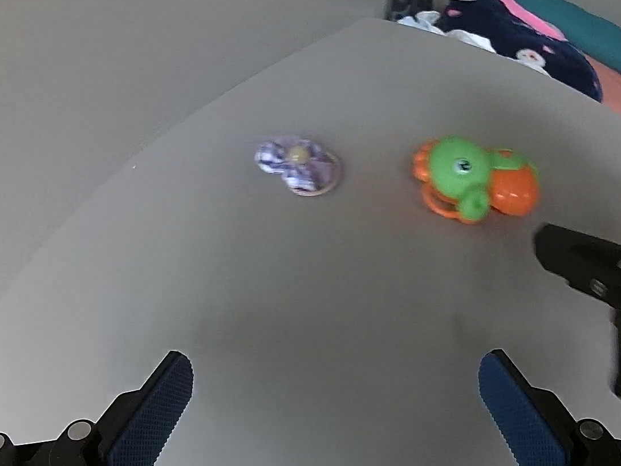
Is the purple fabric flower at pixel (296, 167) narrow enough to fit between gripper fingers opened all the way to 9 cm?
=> Yes
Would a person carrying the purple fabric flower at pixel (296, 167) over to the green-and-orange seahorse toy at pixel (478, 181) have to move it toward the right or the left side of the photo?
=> Right
